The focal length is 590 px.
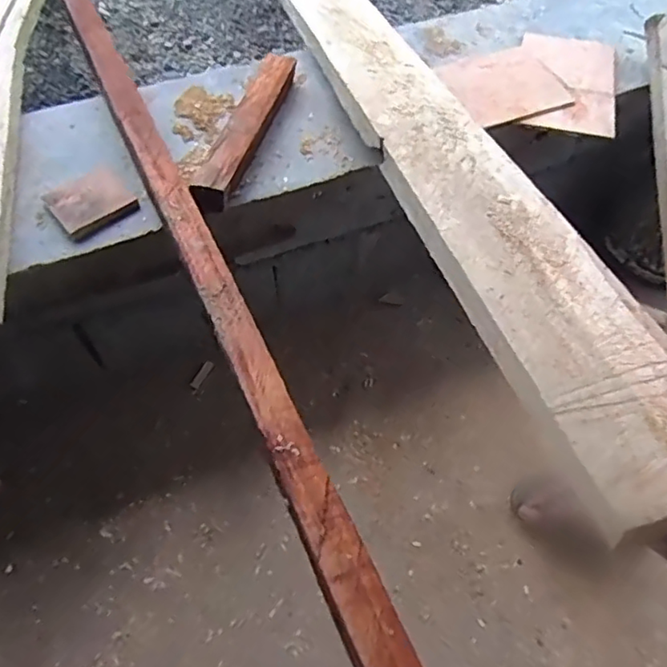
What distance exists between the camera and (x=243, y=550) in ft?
3.64

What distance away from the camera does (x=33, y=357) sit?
119.1cm

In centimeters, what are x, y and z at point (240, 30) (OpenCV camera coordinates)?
(-27.2, -89.1, 171.9)

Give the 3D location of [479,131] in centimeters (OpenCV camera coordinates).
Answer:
(20.6, -28.7, 83.0)

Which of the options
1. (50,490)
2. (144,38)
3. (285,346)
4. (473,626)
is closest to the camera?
(473,626)

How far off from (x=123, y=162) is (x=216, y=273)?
344 millimetres

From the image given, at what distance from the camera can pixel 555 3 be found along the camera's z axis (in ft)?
4.16

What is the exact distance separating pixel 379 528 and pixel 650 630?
50.7 centimetres

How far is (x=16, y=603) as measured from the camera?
1.06 m

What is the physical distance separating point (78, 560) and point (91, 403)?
30.4 centimetres

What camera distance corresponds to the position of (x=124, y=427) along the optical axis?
3.971ft

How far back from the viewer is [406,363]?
137.3 centimetres

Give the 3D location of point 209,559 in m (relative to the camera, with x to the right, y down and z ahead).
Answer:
(-0.233, 0.425, 1.099)

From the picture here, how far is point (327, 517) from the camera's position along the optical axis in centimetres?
63.1

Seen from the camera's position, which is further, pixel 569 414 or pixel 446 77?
pixel 446 77

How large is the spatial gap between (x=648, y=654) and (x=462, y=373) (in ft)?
2.07

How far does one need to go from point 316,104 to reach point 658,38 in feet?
2.20

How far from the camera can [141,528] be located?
3.701 ft

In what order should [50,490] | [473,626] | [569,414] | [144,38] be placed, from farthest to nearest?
[144,38] → [50,490] → [473,626] → [569,414]

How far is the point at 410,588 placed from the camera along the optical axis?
1.07 metres

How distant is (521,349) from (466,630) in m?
0.69

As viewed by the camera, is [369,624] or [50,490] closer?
[369,624]

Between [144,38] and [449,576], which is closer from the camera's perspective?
[449,576]
